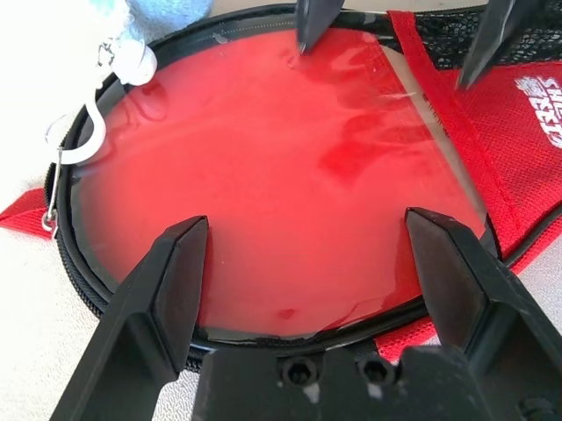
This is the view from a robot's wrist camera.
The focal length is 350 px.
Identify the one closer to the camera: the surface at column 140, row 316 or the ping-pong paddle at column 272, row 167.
The surface at column 140, row 316.
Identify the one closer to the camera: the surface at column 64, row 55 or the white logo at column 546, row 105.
The white logo at column 546, row 105.
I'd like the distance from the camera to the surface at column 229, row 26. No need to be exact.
19 centimetres.
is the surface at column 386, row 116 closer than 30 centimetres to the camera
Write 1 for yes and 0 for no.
1
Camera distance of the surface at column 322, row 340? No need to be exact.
11 centimetres.
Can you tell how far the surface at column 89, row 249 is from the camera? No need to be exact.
13 centimetres.
